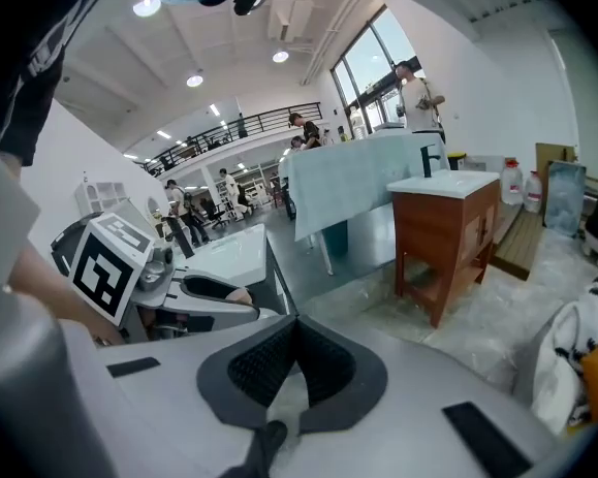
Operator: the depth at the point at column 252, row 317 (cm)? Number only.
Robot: 15.4
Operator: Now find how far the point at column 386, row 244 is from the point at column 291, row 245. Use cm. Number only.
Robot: 93.6
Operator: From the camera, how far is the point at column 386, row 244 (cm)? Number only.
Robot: 110.9
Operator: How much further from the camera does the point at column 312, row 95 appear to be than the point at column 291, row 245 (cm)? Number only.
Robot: 303.3
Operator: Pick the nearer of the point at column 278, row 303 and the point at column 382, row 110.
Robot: point at column 278, row 303
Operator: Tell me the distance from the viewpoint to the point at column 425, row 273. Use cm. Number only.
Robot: 100.8
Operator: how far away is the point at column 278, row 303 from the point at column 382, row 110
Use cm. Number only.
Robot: 503.4
